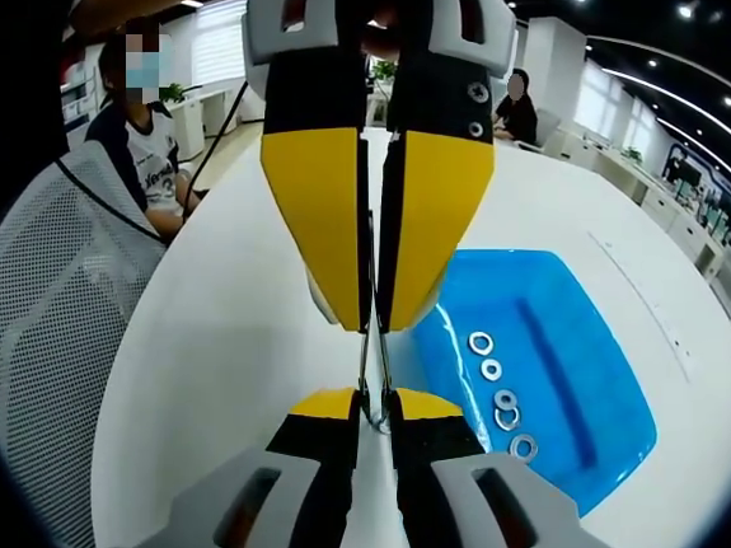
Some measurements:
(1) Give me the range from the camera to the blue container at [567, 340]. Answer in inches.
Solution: Roughly 5.8 inches
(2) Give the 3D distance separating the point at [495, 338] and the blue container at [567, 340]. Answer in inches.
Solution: Roughly 2.2 inches
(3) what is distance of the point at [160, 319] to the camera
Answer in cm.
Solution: Roughly 16.6 centimeters
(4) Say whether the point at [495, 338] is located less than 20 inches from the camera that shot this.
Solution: Yes
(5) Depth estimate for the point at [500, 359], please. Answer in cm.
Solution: Roughly 16.1 centimeters
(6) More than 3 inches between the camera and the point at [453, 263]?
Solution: Yes
